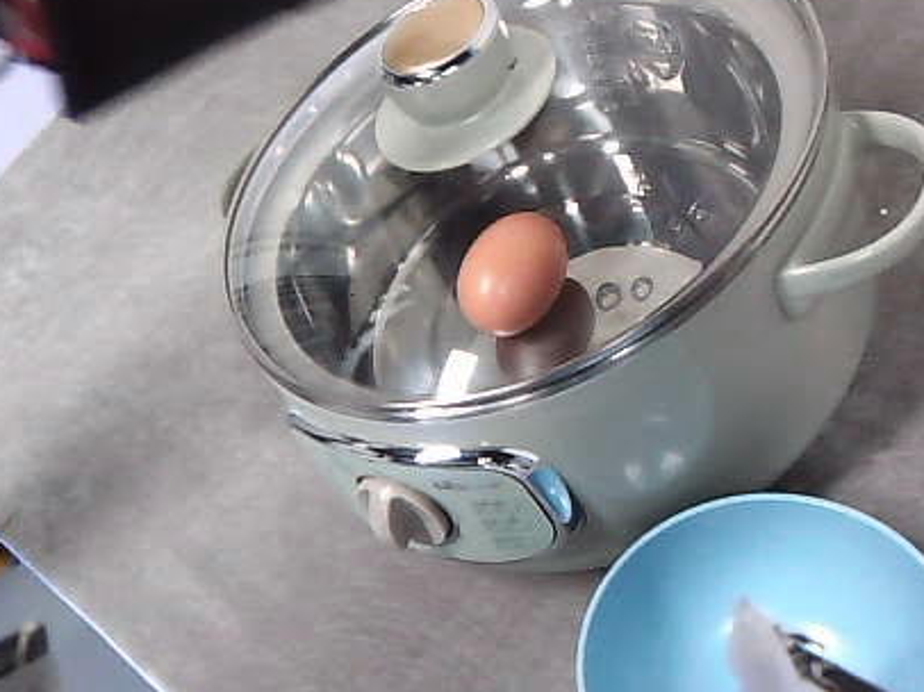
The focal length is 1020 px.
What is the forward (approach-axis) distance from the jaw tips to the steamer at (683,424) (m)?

Looks like 0.211 m.

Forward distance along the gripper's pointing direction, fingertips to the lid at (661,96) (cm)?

33.3 cm in the pointing direction.

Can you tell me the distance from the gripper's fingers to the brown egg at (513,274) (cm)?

I estimate 31.5 cm.

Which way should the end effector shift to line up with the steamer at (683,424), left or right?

Hmm, right.

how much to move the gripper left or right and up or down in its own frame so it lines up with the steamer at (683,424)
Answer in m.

The gripper should go 0.095 m to the right and 0.043 m down.

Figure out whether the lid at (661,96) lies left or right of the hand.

For the lid at (661,96), it's right.

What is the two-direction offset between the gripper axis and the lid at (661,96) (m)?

The in-plane displacement from the gripper axis to the lid at (661,96) amounts to 0.106 m to the right and 0.056 m up.

